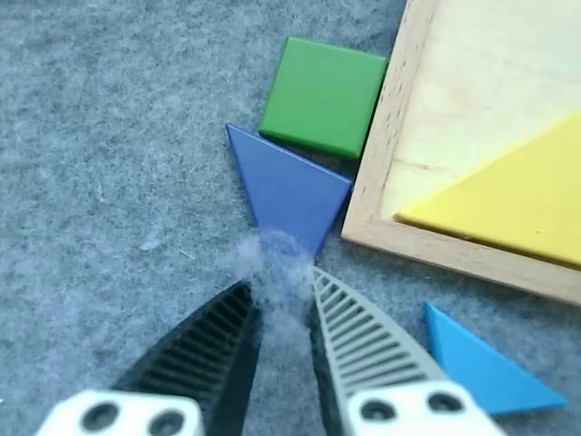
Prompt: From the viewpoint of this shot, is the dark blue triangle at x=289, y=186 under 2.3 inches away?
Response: No

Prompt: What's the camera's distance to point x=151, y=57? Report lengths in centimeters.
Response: 15.1

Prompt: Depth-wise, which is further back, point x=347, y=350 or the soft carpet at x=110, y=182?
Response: soft carpet at x=110, y=182

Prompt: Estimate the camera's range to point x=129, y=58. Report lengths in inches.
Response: 6.0

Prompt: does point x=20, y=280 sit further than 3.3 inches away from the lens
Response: Yes

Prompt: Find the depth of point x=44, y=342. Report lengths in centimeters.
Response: 14.0

